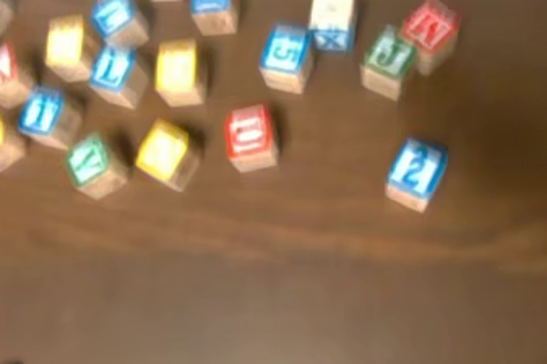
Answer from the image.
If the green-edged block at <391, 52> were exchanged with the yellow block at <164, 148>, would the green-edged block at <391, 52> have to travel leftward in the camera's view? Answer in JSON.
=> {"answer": "yes"}
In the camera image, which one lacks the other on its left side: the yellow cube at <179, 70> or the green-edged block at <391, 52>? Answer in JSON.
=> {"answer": "the yellow cube"}
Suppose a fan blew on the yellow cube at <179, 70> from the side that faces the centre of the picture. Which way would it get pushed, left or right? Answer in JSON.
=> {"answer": "left"}
